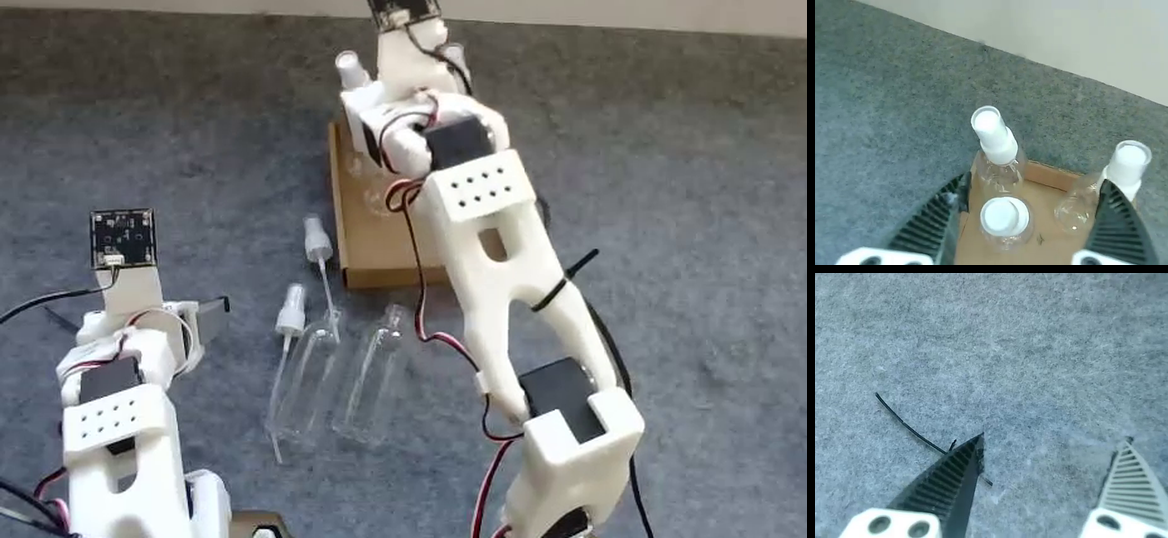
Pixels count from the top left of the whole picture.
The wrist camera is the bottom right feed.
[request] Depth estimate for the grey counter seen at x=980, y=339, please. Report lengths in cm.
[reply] 18.3 cm.
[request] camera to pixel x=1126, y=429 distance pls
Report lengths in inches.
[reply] 5.9 in.
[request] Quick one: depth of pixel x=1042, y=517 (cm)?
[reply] 15.0 cm.
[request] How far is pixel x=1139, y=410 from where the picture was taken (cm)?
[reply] 15.1 cm.
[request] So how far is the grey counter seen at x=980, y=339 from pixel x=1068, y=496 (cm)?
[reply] 12.1 cm.
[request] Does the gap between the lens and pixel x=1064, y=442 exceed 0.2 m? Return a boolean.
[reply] False
